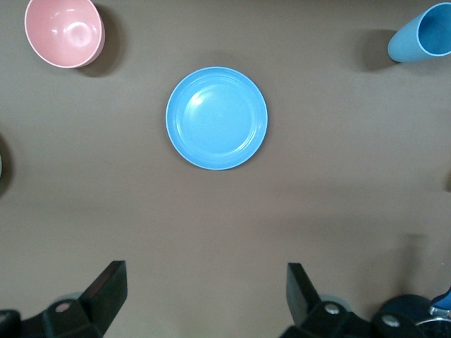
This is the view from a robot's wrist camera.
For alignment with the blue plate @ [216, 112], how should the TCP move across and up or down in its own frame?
Left 1 centimetre, up 13 centimetres.

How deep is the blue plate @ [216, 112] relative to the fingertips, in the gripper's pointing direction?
40 centimetres.

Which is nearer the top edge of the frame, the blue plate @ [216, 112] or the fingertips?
The blue plate @ [216, 112] is closer to the top edge than the fingertips.

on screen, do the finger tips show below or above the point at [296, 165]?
The finger tips appear below the point at [296, 165] in the picture.

